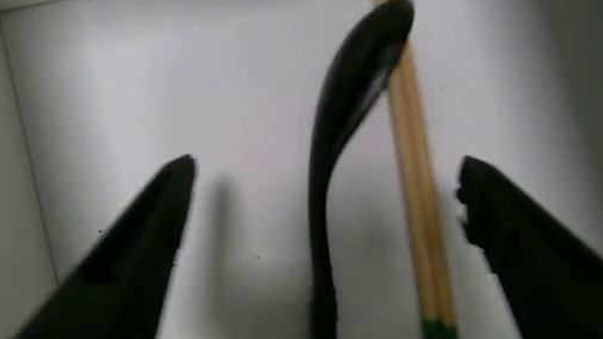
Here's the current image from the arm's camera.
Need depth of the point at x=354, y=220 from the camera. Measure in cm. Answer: 15.4 cm
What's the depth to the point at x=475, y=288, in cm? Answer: 14.9 cm
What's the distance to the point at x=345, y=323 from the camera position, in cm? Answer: 15.1 cm
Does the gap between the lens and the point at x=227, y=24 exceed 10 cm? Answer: Yep
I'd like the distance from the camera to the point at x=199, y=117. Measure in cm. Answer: 15.6 cm
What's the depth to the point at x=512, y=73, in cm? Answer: 14.8 cm
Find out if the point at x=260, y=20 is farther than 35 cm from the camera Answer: Nope
